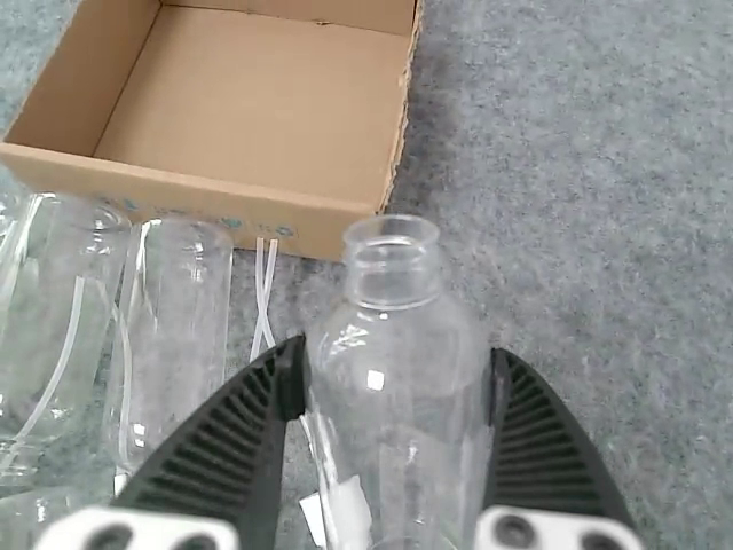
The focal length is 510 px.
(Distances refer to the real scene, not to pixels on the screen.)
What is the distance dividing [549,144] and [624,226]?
0.058 meters

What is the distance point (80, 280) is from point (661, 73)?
32.9 centimetres

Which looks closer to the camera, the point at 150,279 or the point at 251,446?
the point at 251,446

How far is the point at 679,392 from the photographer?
0.224m

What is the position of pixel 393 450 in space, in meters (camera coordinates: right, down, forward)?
(0.004, 0.042, 0.125)

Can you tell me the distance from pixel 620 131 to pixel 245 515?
27.6 cm

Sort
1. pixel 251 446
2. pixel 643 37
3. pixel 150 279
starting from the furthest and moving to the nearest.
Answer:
1. pixel 643 37
2. pixel 150 279
3. pixel 251 446

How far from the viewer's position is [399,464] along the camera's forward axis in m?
0.127

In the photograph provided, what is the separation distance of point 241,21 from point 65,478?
0.256 meters

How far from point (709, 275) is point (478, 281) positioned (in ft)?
0.361

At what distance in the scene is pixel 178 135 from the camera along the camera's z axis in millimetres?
274

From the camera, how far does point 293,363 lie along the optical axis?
121 mm

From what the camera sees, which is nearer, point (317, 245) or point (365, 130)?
point (317, 245)

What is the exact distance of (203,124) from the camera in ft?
0.911

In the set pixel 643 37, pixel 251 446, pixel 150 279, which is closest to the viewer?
pixel 251 446

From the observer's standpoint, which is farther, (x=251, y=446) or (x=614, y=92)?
(x=614, y=92)

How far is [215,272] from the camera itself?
246 millimetres

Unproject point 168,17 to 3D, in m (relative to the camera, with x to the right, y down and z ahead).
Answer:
(-0.123, -0.152, 0.305)

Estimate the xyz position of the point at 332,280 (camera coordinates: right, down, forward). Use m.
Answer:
(-0.021, 0.002, 0.244)

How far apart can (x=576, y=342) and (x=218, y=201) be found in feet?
0.550

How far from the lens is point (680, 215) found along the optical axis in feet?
0.851

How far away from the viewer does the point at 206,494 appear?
0.273 feet

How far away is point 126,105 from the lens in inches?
10.97
